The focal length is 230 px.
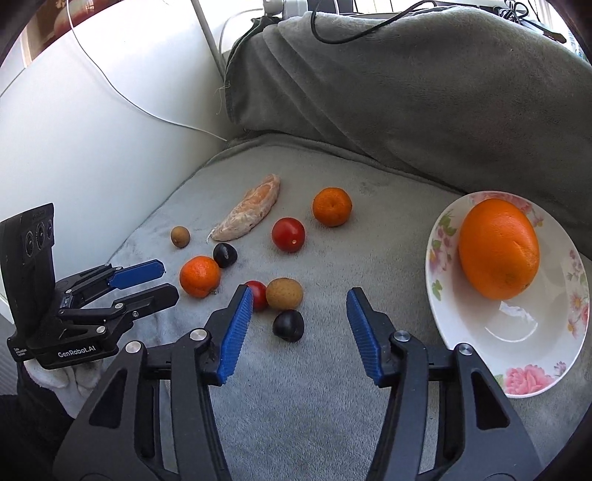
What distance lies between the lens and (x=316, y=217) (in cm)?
21.4

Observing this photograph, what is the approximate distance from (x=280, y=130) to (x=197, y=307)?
0.926 ft

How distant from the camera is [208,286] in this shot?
0.626ft

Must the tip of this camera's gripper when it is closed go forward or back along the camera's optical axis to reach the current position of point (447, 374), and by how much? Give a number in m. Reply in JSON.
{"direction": "back", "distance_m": 0.072}

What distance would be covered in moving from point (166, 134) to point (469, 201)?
1.419 feet

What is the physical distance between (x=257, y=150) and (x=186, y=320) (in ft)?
0.938

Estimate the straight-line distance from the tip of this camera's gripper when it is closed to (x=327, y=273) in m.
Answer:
0.063

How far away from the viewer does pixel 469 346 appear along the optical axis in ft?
0.198

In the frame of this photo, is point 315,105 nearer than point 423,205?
No

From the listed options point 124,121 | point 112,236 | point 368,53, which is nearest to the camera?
point 368,53

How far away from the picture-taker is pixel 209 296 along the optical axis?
200mm

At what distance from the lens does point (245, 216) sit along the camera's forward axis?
234 mm

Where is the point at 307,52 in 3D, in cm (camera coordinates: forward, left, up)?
(19.5, -1.1, 20.2)

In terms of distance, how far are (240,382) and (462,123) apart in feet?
0.920

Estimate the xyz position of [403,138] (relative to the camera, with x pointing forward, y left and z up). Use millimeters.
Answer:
(215, -116, 105)

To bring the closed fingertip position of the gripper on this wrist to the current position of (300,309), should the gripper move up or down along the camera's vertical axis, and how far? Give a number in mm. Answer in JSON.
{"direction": "down", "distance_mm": 23}

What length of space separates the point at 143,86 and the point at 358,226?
15.11 inches

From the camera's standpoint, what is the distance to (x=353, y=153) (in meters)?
0.284

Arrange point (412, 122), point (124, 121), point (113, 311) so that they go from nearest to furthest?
point (113, 311) → point (412, 122) → point (124, 121)

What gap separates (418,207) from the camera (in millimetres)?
206

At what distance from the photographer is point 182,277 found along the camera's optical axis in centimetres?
18.7

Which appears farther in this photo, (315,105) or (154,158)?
(154,158)

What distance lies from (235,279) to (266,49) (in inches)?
11.66

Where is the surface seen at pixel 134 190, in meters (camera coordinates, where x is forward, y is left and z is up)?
(0.305, 0.273, 0.071)

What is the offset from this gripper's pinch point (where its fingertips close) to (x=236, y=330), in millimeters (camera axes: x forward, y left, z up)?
(-43, 26, -4)

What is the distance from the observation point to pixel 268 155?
0.342m

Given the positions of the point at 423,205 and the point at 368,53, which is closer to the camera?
the point at 368,53
